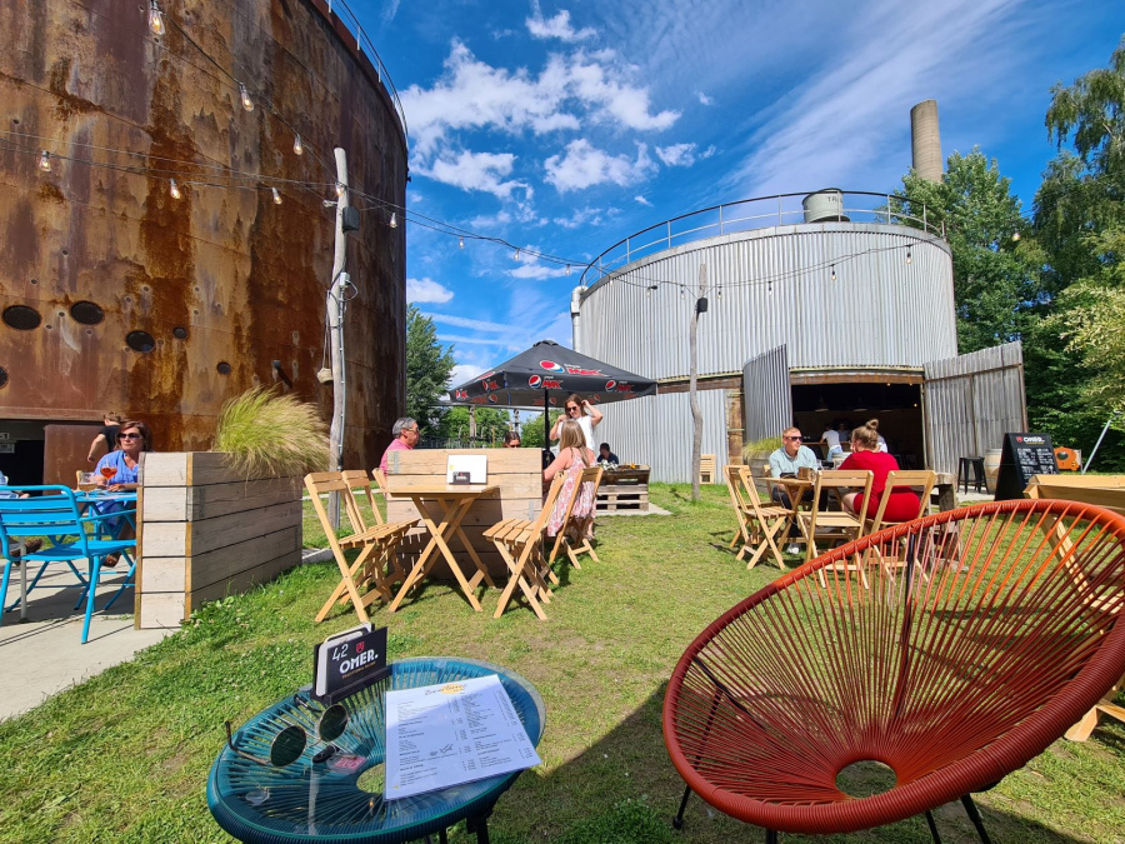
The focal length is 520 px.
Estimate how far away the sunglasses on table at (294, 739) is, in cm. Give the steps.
Endpoints: (226, 743), (346, 724)
Real size ~ 26.9 cm
Size in the image = sqrt((346 - 226)**2 + (743 - 724)**2) = 121 px
Depth = focal length * real size / size in the image = 520 * 26.9 / 121 = 115.6 cm
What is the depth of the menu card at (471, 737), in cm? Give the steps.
Endpoints: (383, 791), (541, 760)
Real size ~ 35.2 cm
Size in the image = sqrt((541 - 383)**2 + (791 - 760)**2) = 161 px
Depth = focal length * real size / size in the image = 520 * 35.2 / 161 = 113.7 cm
